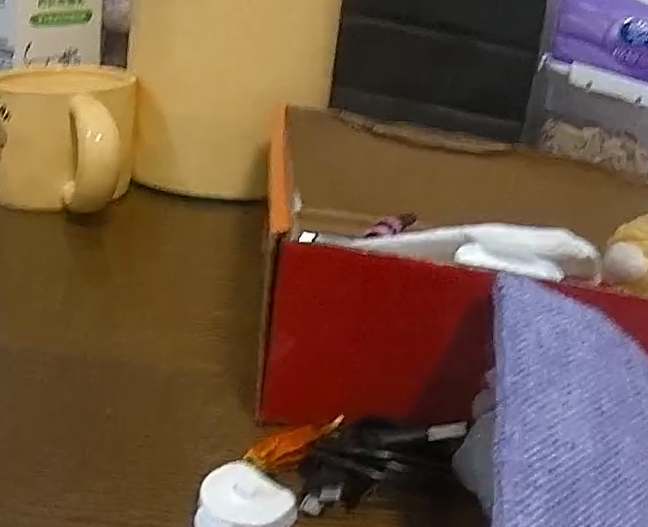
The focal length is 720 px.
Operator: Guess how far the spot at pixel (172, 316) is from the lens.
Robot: Around 12.4 inches.
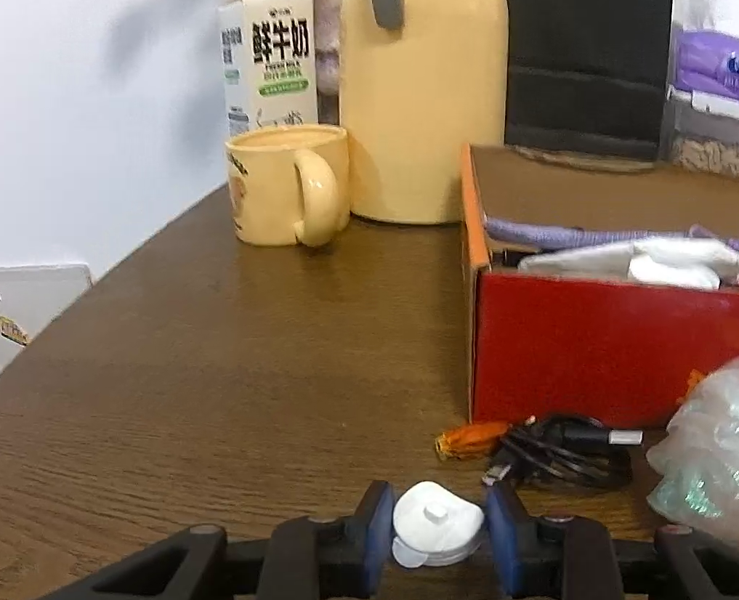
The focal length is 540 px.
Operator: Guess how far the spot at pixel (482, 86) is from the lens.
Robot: Around 15.6 inches.
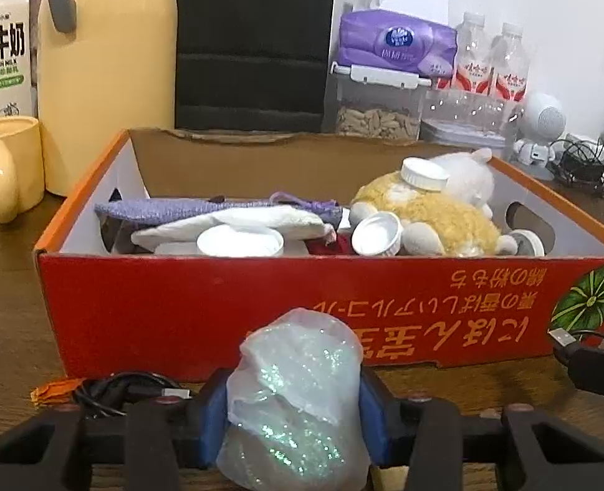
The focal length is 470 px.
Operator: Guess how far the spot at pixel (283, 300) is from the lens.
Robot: Around 7.7 inches.
